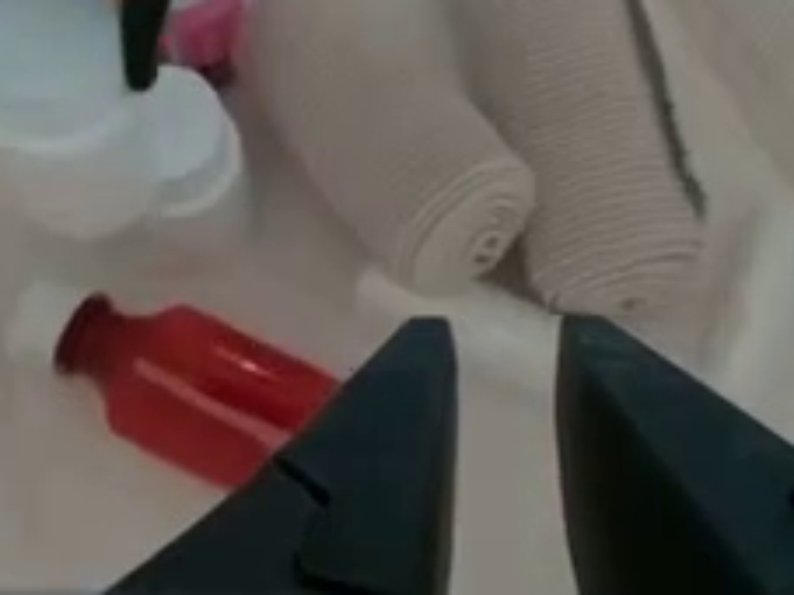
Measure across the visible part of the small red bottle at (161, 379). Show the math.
Physical span ~ 4.2 cm
Edges: (132, 442), (194, 309)
Span in pixels = sqrt((194 - 132)**2 + (442 - 309)**2) = 147 px
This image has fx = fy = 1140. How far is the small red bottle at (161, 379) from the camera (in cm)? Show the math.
Depth = focal length * physical span / span in pixels = 1140 * 4.2 / 147 = 32.6 cm
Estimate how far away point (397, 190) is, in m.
0.35
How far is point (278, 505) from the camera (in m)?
0.07
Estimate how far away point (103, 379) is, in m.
0.33
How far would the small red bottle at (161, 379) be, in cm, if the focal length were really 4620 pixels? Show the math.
Depth = focal length * physical span / span in pixels = 4620 * 4.2 / 147 = 132.0 cm
